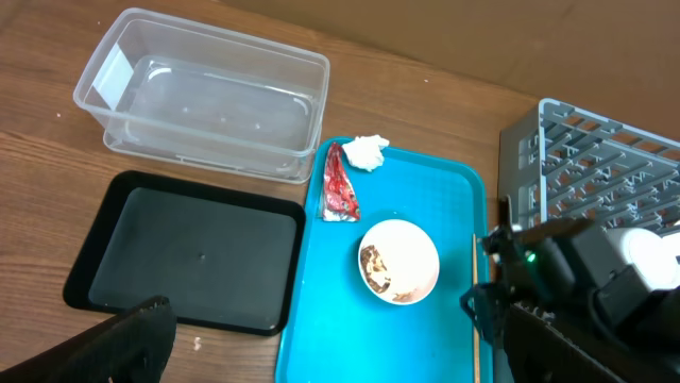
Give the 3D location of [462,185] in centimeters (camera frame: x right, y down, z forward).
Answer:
(21.7, -1.3, 61.5)

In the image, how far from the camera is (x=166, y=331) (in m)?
0.092

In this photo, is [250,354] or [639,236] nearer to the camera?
[250,354]

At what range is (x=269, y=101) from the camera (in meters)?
0.597

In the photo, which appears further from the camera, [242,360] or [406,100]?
[406,100]

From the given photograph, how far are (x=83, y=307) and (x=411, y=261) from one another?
1.429 feet

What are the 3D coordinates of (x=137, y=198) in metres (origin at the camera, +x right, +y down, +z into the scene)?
(-0.292, 0.008, 0.492)

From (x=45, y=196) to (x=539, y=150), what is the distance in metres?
0.739

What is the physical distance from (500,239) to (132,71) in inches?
23.08

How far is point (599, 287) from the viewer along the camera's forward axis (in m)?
0.277

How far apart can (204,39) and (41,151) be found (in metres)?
0.285

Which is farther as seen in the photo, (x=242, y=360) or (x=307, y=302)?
(x=307, y=302)

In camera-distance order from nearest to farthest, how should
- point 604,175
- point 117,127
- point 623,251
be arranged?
1. point 117,127
2. point 623,251
3. point 604,175

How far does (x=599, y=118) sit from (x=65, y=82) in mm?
901

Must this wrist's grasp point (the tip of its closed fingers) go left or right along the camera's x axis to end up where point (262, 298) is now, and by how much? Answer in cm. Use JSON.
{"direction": "left", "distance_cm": 10.7}

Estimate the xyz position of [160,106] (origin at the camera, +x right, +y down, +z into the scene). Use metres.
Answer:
(-0.291, -0.138, 0.554)

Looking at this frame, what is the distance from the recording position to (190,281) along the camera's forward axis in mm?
465

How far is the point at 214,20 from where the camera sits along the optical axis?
25.77 inches

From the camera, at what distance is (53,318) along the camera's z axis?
41.9 cm

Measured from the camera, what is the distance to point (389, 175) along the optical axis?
594 mm

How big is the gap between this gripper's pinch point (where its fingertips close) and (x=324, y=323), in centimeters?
41.3

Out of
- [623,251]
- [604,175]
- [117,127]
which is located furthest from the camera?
[604,175]

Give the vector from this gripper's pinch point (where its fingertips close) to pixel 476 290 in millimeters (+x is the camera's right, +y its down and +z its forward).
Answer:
(160, 82, 310)

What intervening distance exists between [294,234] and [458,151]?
13.66 inches

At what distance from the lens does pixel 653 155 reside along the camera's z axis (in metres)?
0.647

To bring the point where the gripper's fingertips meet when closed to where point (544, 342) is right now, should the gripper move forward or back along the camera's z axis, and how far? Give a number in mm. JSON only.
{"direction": "back", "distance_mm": 17}

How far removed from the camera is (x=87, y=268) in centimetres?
43.5
